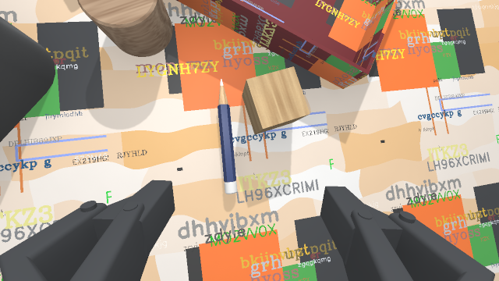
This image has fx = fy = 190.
- Exercise: find the lateral displacement from the fingertips to the pencil. (Unit: cm) Round it.
- 2 cm left
- Is the cylinder sitting left or right of the fingertips?
- left
- Which is more near to the fingers, the block or pixel column 30, row 140?
- the block
- Check which is nearer my gripper tips — pixel column 413, row 124 or pixel column 161, row 108.
- pixel column 161, row 108
